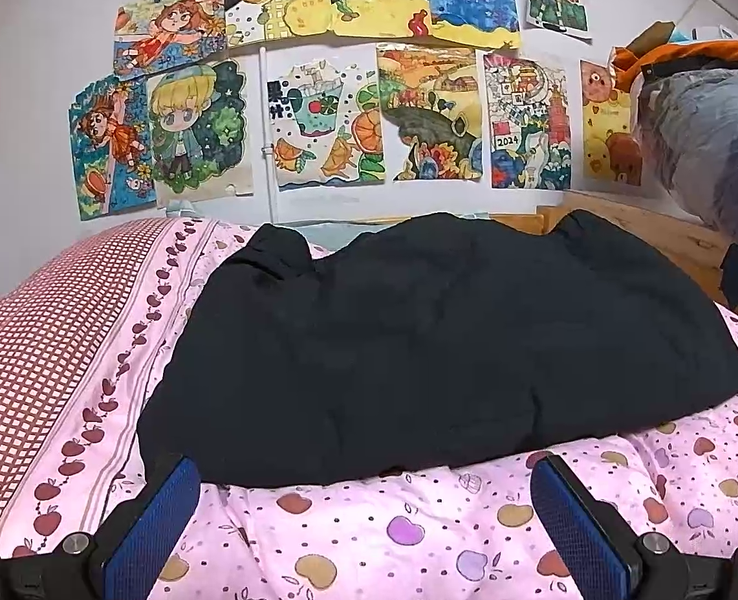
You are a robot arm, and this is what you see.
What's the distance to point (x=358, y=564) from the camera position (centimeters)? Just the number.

16.8

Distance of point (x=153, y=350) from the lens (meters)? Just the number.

0.363

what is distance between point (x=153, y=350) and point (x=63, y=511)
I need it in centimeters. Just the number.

22.5

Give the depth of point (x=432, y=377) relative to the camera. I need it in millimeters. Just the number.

229

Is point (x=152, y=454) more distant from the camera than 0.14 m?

Yes.

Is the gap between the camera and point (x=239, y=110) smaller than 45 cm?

No.

